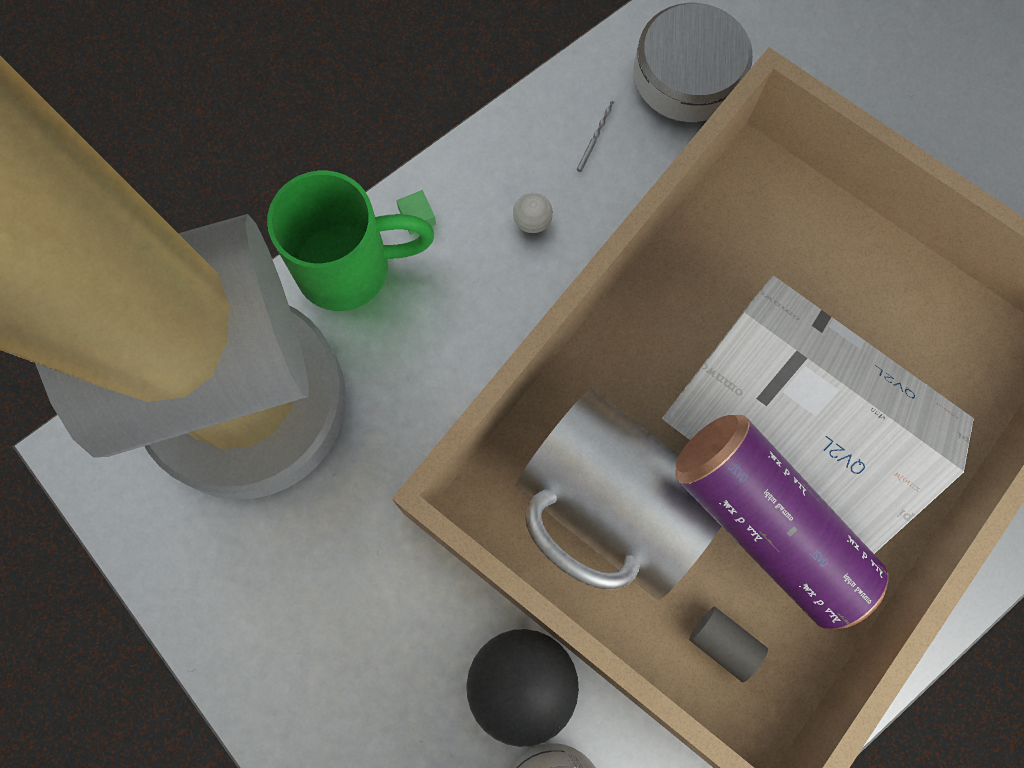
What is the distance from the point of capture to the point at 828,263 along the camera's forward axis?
2.276 ft

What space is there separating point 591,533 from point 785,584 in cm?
11.7

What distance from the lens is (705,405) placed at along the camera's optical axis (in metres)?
0.596

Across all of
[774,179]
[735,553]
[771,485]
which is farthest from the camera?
[774,179]

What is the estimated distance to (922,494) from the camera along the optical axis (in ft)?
1.815

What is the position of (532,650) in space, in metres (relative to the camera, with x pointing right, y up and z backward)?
(0.012, -0.158, -0.566)

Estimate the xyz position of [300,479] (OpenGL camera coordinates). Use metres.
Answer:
(-0.143, -0.065, -0.646)

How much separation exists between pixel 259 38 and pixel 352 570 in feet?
3.946

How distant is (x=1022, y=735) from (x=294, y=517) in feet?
3.733

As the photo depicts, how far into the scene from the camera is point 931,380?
2.204 ft

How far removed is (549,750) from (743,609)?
6.31 inches

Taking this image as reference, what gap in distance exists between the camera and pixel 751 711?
613 millimetres

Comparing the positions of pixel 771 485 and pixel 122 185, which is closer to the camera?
pixel 122 185

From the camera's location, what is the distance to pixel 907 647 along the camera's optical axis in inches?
21.84

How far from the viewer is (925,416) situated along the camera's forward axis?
1.853 feet

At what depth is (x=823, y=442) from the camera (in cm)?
56.9

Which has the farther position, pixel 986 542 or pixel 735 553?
pixel 735 553

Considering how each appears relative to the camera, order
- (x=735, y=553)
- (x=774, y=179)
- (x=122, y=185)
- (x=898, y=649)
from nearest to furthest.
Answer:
(x=122, y=185) → (x=898, y=649) → (x=735, y=553) → (x=774, y=179)

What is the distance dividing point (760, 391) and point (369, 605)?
28.8 cm

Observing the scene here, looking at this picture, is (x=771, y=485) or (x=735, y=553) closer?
(x=771, y=485)

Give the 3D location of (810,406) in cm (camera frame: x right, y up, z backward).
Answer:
(17.6, -1.3, -56.4)

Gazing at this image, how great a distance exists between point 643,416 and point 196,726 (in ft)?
3.047

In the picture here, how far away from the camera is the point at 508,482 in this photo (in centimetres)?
65.0
